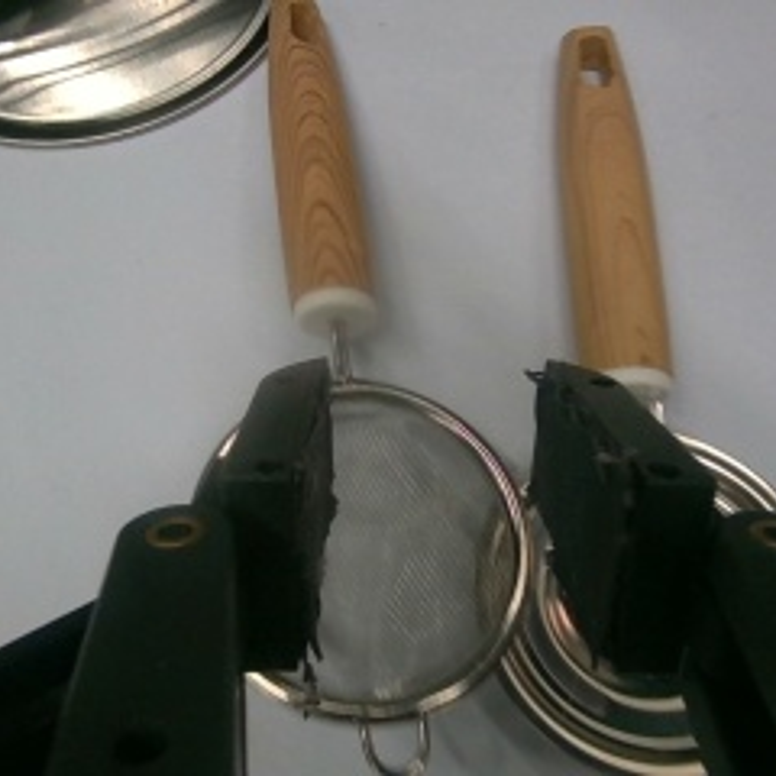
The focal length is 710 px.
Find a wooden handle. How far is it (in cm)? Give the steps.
Location: (312, 130)
Edges: (277, 171), (354, 161)
Apparent size = √((354 - 277)² + (171 - 161)²) = 78 px
Actual size ≈ 2.0 cm
Distance from the camera = focal length × actual size / apparent size = 710 × 2.0 / 78 = 18.2 cm
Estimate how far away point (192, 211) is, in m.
0.20
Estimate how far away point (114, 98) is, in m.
0.22
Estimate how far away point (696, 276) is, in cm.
19.2
